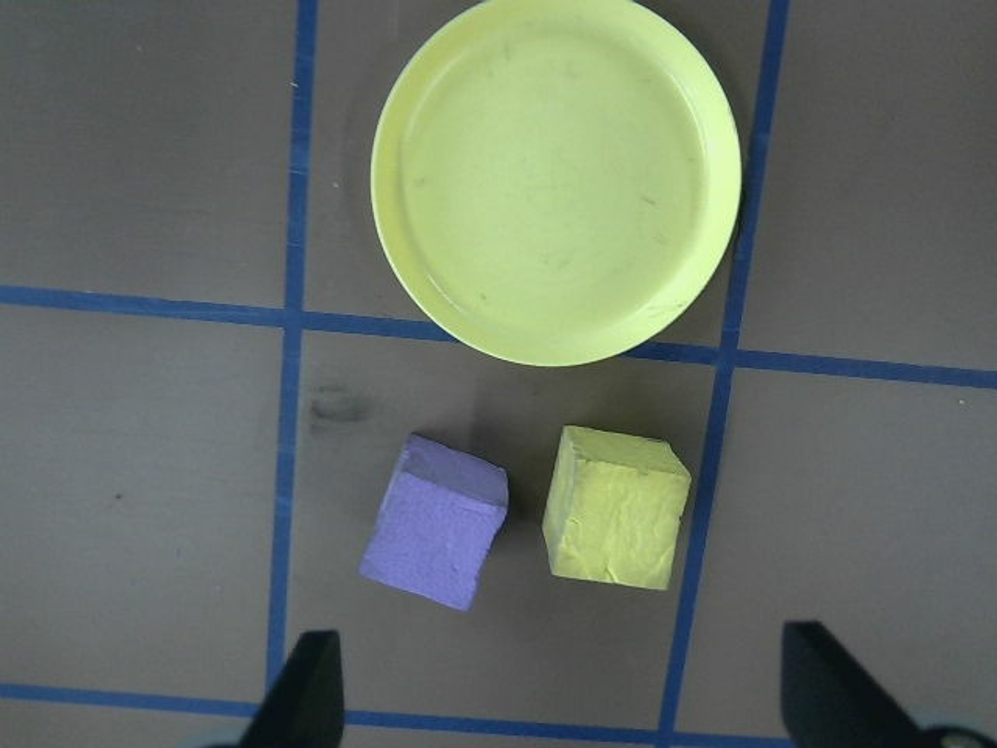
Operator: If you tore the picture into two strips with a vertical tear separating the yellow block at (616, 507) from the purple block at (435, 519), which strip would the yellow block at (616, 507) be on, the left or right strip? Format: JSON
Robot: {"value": "right"}
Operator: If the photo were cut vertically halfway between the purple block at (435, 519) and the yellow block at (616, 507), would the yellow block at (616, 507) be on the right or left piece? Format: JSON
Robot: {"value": "right"}
